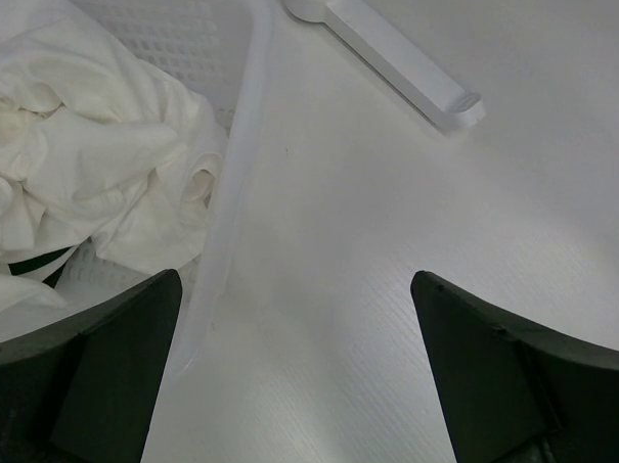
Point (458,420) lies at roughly 0.109m from the camera.
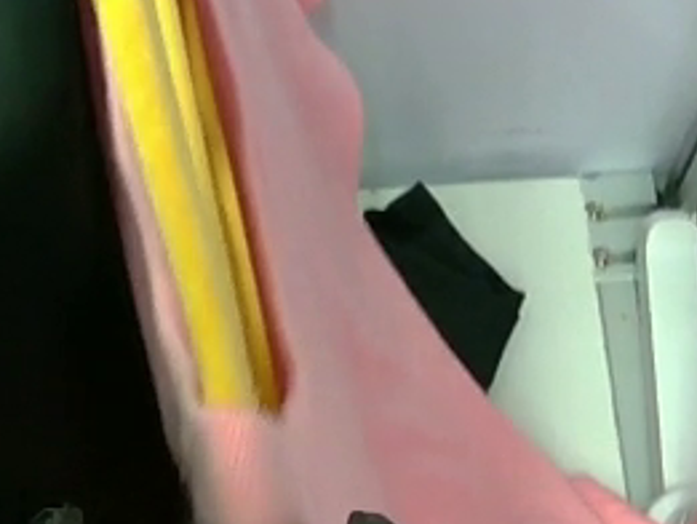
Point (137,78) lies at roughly 0.135m from the camera.
